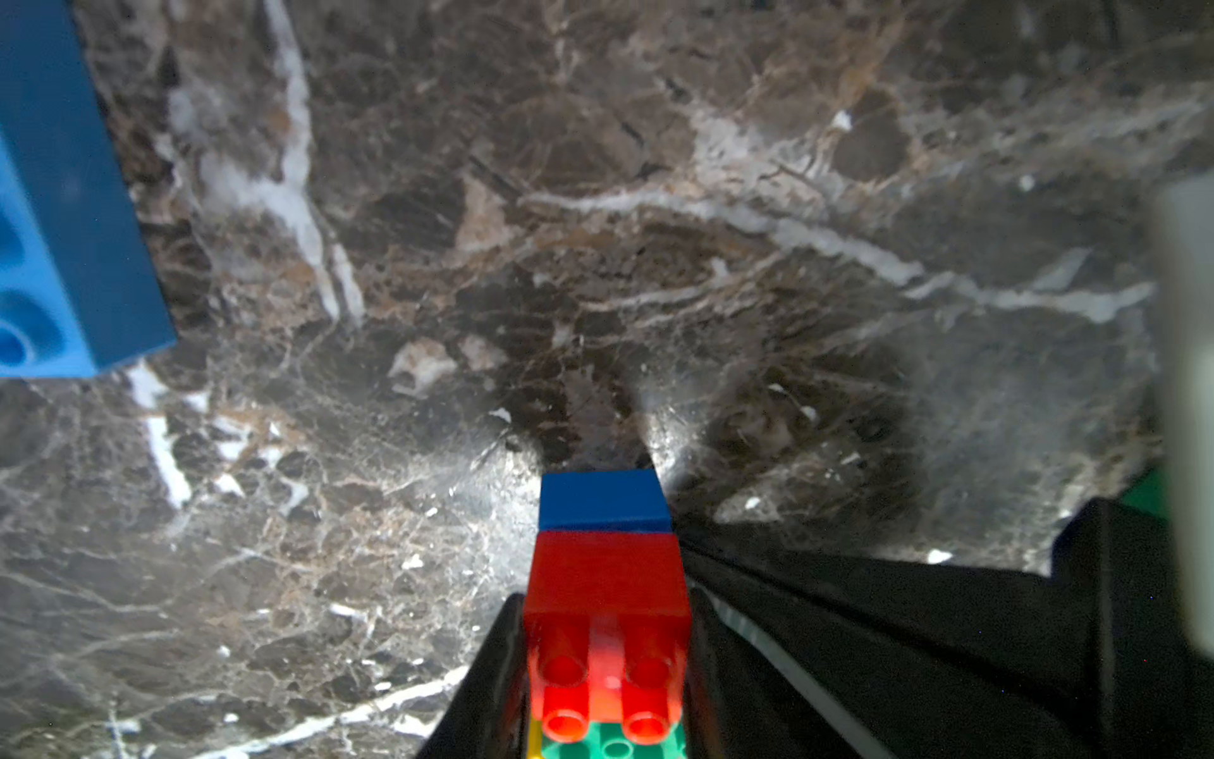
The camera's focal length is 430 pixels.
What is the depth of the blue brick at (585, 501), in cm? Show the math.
True size ≈ 3.1 cm
Edge pixels: (540, 501), (666, 501)
Size in the image = 666 − 540 = 126 px
Distance from the camera = focal length × true size ÷ size in the image = 430 × 3.1 ÷ 126 = 10.6 cm
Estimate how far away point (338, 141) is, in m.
0.087
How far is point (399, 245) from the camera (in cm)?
9.5
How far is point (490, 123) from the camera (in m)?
0.087
